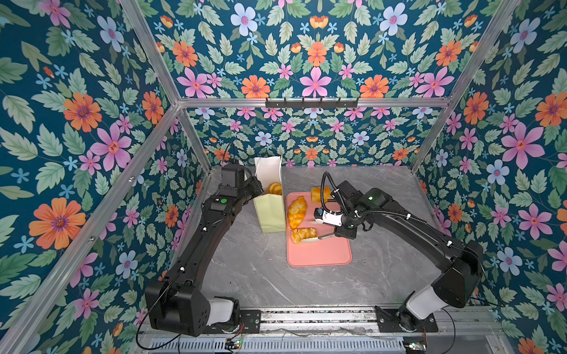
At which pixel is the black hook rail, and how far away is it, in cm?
(285, 104), 93.4 cm
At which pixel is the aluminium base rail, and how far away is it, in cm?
(476, 330), 74.4 cm
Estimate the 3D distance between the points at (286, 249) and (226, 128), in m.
0.65
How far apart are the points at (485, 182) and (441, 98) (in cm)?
39.9
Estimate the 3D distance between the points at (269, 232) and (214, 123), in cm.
58.9
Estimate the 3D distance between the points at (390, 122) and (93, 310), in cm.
128.9
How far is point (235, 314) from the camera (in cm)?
66.8
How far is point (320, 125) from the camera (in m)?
1.06
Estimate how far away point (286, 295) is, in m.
0.82
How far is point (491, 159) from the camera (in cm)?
76.6
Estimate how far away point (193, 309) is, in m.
0.42
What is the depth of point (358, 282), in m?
0.84
